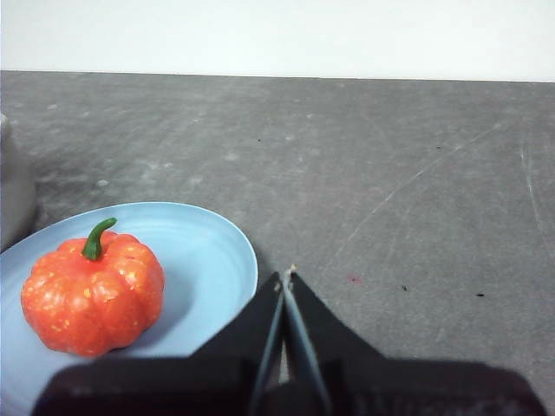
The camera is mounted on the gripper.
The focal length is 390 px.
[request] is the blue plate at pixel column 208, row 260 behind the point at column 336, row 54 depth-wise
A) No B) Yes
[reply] A)
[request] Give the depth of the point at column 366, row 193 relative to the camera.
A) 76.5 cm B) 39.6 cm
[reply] B)
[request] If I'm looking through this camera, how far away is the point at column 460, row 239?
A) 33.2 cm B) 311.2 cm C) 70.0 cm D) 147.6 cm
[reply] A)
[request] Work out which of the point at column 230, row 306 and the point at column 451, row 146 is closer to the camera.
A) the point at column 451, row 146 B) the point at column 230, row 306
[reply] B)
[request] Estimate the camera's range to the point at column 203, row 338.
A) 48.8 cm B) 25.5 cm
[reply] B)
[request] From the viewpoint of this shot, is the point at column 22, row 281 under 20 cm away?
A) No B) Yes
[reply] A)
